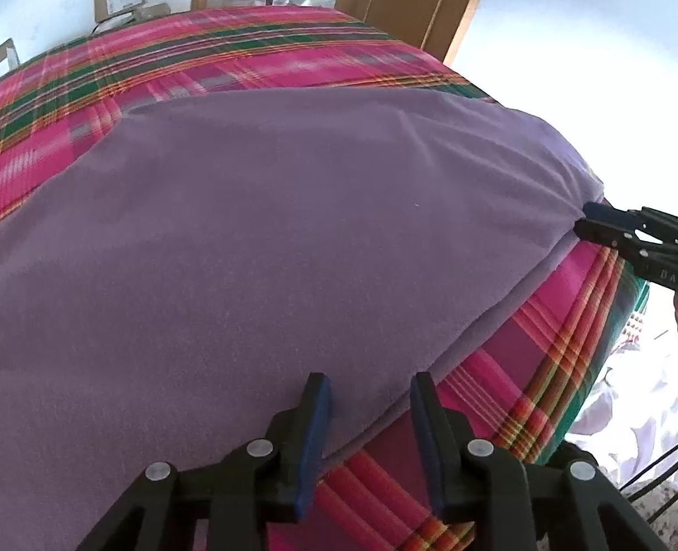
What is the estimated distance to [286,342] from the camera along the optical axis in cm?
14.0

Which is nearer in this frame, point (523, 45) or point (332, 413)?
point (332, 413)

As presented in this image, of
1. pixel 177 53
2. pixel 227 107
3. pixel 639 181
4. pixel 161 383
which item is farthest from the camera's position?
pixel 639 181

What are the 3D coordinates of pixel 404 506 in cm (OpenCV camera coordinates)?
(2.4, 9.1, 11.0)

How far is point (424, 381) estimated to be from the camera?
113mm

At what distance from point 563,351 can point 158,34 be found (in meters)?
0.628

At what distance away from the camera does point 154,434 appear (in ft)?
0.350

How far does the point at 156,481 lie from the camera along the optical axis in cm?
6.6

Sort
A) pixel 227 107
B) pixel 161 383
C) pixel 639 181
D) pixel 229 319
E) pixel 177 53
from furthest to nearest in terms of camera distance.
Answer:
pixel 639 181 > pixel 177 53 > pixel 227 107 > pixel 229 319 > pixel 161 383

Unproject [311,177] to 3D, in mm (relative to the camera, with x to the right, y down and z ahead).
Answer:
(-17, -59, 198)

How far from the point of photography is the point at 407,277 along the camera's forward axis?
170 mm

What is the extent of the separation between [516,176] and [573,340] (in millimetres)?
139

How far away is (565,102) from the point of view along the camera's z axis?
952 mm

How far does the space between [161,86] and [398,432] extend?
354 mm

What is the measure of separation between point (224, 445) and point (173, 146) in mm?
182

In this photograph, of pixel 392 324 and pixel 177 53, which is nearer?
pixel 392 324

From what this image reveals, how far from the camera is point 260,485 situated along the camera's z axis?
7.1 cm

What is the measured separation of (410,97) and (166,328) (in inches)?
10.77

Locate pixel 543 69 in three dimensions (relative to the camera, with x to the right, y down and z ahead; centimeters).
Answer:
(75.7, -81.3, 95.2)

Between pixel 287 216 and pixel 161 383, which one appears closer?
pixel 161 383

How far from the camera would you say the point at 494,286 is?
0.179 metres

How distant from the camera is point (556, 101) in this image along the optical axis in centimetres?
98.4

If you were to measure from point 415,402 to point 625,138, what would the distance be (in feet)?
4.374
